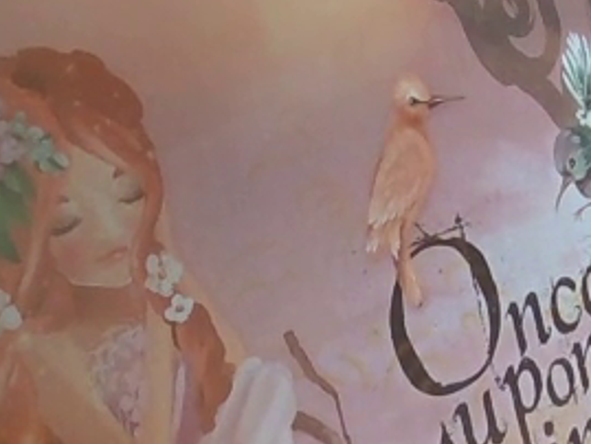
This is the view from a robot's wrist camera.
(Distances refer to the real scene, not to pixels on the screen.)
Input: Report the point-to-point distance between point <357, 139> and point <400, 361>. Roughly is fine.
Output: 37 mm.
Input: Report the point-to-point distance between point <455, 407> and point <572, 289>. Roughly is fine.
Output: 37 mm.
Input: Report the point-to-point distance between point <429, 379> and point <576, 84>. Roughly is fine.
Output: 69 mm.
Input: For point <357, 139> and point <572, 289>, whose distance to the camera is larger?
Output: Point <572, 289>.
